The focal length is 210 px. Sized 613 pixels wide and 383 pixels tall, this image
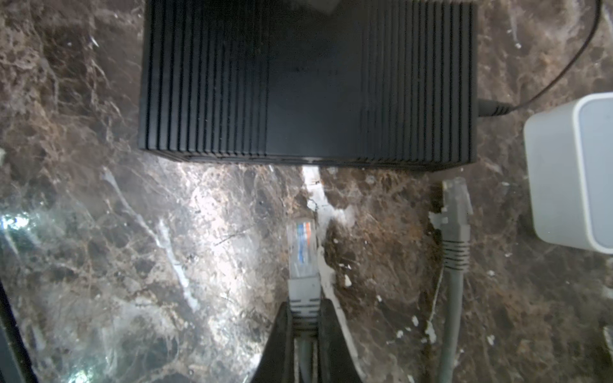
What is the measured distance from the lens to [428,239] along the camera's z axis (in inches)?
4.58

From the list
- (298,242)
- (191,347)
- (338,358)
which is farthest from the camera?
(191,347)

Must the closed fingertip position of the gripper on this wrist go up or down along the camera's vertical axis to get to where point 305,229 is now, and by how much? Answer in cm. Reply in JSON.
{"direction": "up", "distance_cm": 3.5}

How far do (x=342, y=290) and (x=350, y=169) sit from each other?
6.0cm

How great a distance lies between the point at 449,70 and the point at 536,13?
89mm

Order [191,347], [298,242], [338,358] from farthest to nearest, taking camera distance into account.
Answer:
[191,347] > [298,242] > [338,358]

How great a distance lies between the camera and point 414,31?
0.302 ft

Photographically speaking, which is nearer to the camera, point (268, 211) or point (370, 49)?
point (370, 49)

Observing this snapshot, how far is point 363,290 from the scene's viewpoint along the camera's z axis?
0.374ft

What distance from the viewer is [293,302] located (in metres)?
0.082

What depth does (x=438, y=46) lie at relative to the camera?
9.2 centimetres

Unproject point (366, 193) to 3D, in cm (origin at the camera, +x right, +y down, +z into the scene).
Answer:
(3.2, 0.2, 11.5)

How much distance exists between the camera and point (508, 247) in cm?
11.8

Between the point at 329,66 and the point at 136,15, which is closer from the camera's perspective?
the point at 329,66

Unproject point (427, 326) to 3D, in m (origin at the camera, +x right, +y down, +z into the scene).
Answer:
(0.065, 0.069, 0.115)

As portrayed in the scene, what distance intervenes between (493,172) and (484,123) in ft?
0.086

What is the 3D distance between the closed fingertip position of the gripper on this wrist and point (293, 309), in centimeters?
1.5

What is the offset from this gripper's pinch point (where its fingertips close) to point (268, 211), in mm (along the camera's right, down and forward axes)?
(-19, -40, 18)

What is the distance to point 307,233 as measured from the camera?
85 millimetres

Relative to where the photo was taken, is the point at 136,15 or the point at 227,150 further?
the point at 136,15

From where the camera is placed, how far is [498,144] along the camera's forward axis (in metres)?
0.120

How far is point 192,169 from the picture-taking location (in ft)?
0.367

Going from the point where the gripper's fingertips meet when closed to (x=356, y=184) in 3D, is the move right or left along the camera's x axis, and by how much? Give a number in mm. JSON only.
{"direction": "right", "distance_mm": 28}

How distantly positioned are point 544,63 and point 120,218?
0.245 m

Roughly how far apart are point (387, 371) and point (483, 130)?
0.133 meters

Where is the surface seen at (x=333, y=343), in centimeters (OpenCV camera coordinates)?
(0.9, 4.6, 6.8)

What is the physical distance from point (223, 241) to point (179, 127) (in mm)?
55
